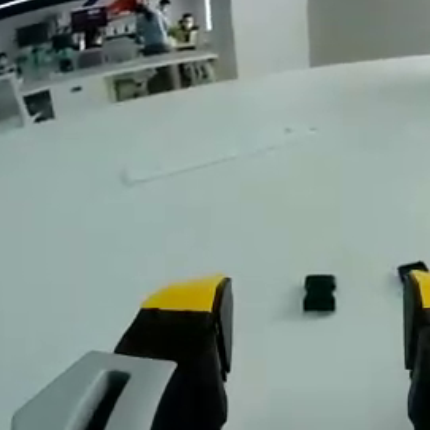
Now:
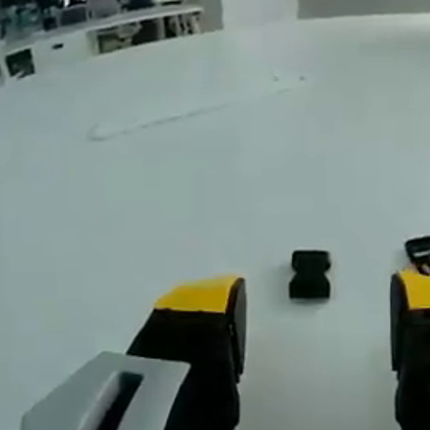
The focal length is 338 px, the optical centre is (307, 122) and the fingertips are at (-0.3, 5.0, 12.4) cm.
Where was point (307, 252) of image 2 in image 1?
[317, 276]
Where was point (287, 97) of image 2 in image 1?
[302, 143]
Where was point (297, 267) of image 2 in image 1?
[309, 288]
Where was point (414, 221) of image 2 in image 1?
[411, 251]
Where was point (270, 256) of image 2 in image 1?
[286, 281]
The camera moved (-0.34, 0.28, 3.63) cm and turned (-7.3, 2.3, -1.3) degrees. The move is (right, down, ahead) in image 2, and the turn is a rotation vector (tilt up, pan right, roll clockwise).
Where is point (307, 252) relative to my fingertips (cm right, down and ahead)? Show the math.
Same point in image 1: (317, 276)
Lens distortion: too large to triangulate
Estimated depth: about 15.6 cm
Right of the camera: about 0.0 cm
Down from the camera: about 6.4 cm
Offset = (right, down, depth) - fingertips = (0.0, 6.4, 15.6) - (-0.3, 5.0, 12.4) = (0.3, 1.4, 3.2) cm
Between the fingers? no
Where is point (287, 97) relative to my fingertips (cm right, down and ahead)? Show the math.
Same point in image 1: (302, 143)
Lens distortion: small
Without the rotation = (302, 143) rotated by (7.3, -2.3, 1.3) degrees = (288, 100)
Shift in y = 100 - 97 = 3 px, too small to triangulate
Estimated depth: about 37.5 cm
Right of the camera = (x - centre x) * depth / focal length = (287 - 307) * 37.5 / 338 = -2.2 cm
Down from the camera = (y - centre y) * depth / focal length = (97 - 122) * 37.5 / 338 = -2.8 cm
Offset = (right, down, depth) - fingertips = (-2.2, -2.8, 37.5) - (-0.3, 5.0, 12.4) = (-1.9, -7.8, 25.1) cm
Between the fingers? no
